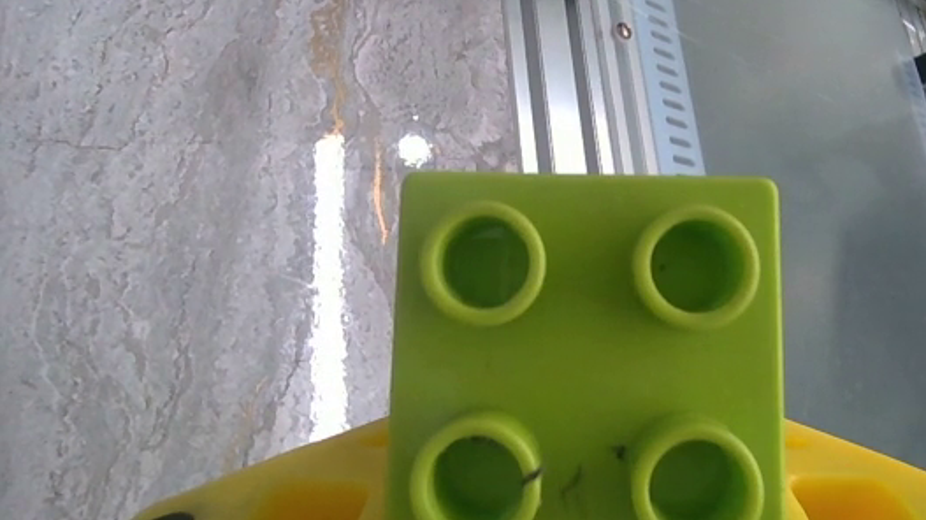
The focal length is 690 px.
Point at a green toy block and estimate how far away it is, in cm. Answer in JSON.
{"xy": [585, 436], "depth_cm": 5.4}
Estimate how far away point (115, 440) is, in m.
0.177
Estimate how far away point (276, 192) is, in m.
0.226
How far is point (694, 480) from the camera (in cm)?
5.5
